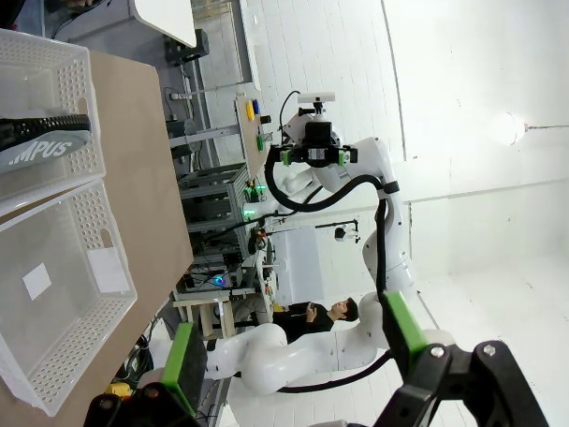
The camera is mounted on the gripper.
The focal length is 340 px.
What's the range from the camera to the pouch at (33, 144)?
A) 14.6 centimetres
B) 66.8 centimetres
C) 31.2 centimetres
C)

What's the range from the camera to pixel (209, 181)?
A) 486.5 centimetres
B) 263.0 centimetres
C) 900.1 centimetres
B)

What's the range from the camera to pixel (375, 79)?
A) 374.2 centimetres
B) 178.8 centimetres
A)

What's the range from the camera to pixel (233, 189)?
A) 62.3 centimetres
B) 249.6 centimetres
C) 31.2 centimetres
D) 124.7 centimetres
B)

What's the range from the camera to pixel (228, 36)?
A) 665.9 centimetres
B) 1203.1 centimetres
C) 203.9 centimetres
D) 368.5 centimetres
D)

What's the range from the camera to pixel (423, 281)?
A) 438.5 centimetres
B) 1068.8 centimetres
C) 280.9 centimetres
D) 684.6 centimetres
A)

